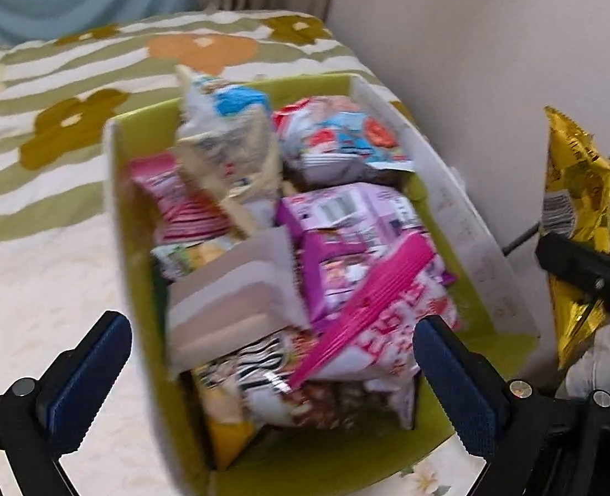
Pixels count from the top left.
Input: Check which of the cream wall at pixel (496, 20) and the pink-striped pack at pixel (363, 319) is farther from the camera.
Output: the cream wall
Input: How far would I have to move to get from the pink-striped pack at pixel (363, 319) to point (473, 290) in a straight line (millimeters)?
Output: 153 mm
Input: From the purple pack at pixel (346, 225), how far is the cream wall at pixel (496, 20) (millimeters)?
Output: 777 mm
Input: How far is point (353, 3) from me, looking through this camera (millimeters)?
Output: 1040 mm
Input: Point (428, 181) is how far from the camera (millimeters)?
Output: 292 mm
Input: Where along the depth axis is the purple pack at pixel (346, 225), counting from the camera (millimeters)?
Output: 236 mm
